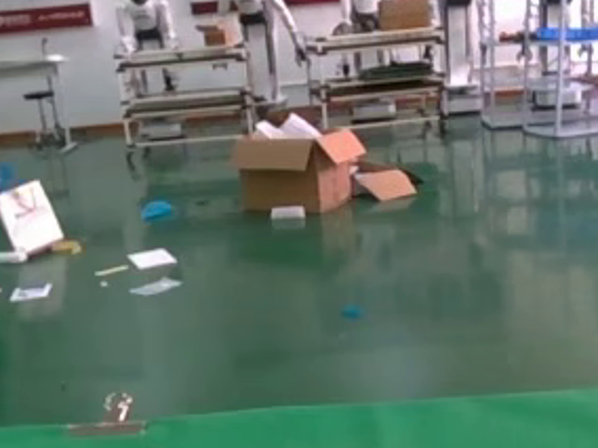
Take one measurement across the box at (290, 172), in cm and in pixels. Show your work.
Physical size ~ 58.1 cm
Edges: (241, 174), (348, 171)
Size in the image = sqrt((348 - 241)**2 + (174 - 171)**2) = 107 px
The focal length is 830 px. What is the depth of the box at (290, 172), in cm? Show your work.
Distance from the camera = focal length * physical size / size in the image = 830 * 58.1 / 107 = 450.7 cm
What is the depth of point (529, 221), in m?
4.271
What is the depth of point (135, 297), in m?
3.554
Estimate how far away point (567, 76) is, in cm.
672.7
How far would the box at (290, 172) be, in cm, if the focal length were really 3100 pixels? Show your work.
Distance from the camera = focal length * physical size / size in the image = 3100 * 58.1 / 107 = 1683.3 cm
